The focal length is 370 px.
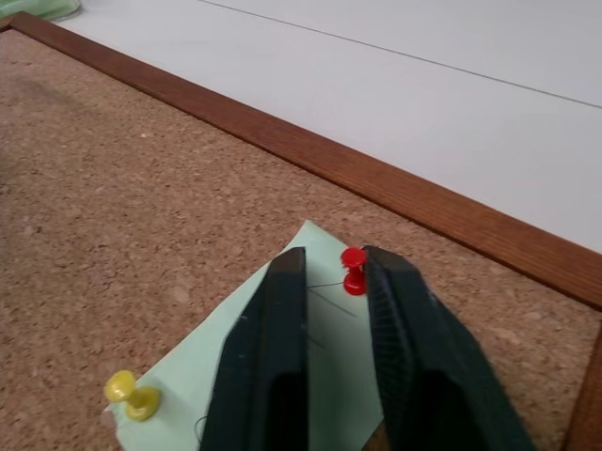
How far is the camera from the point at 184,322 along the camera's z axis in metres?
0.102

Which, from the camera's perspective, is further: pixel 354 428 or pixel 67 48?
pixel 67 48

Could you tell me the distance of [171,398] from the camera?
8.9 cm

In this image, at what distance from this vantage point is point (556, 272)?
10.0 centimetres

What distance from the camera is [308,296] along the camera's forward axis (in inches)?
4.07

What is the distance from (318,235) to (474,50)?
164 millimetres

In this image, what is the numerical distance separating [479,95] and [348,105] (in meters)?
0.063

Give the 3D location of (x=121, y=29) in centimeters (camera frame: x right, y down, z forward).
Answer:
(-12.5, -14.1, 26.5)

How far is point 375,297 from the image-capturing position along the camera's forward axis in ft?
0.276

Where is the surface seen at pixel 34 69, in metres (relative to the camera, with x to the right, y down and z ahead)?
(-0.148, -0.089, 0.209)

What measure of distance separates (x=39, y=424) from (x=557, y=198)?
6.81 inches

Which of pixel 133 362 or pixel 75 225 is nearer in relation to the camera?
pixel 133 362

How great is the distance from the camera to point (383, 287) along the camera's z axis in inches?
3.13

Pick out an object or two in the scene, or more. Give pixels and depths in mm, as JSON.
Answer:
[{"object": "small red plastic-headed pushpin", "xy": [355, 269], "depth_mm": 96}, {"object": "yellow pushpin", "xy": [130, 396], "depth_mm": 80}]

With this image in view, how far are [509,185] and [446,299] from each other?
0.066 meters

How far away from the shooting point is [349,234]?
117 millimetres

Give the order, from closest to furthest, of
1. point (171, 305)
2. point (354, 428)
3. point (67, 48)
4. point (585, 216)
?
point (354, 428) < point (171, 305) < point (585, 216) < point (67, 48)

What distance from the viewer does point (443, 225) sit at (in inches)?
4.46
